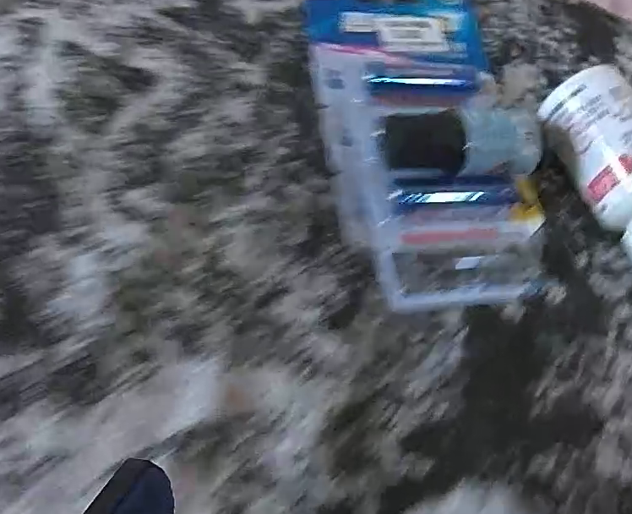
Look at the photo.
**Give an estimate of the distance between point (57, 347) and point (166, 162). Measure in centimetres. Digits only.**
8.2

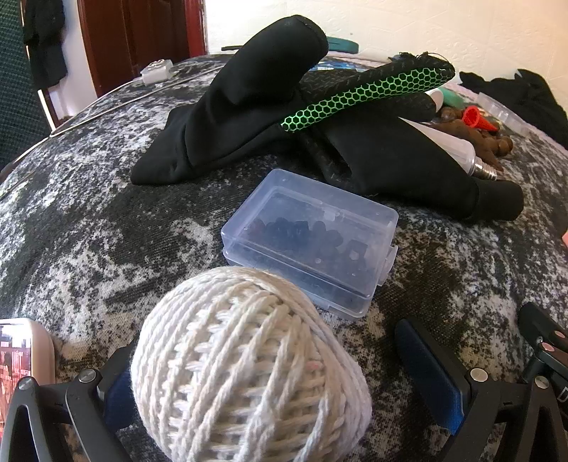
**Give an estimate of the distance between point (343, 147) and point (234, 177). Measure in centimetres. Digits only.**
6.8

